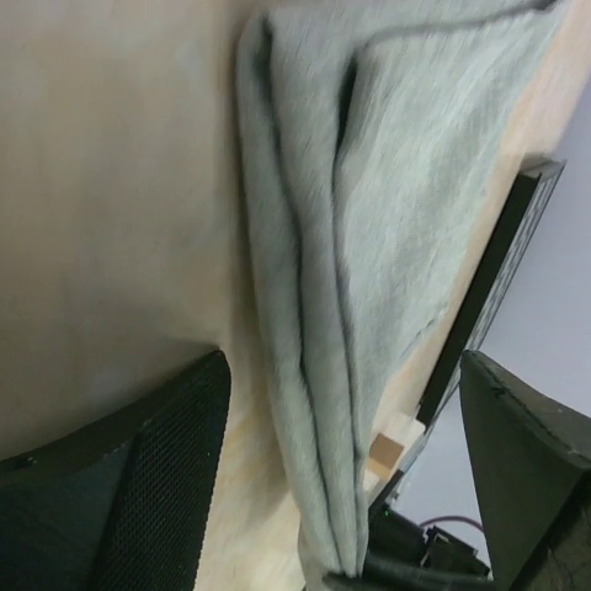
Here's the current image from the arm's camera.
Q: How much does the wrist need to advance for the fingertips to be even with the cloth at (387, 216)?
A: 6.3 cm.
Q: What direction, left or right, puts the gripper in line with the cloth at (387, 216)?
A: Right.
